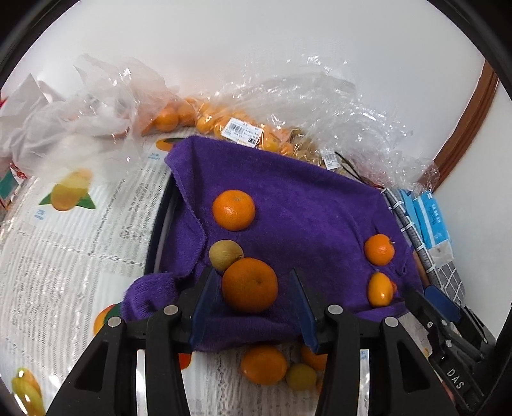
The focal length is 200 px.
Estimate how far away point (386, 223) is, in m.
0.264
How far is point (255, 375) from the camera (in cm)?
10.4
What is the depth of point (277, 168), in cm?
25.1
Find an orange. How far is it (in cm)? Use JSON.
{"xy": [249, 282], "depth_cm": 12.8}
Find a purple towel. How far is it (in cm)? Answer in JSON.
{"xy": [315, 218], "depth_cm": 24.2}
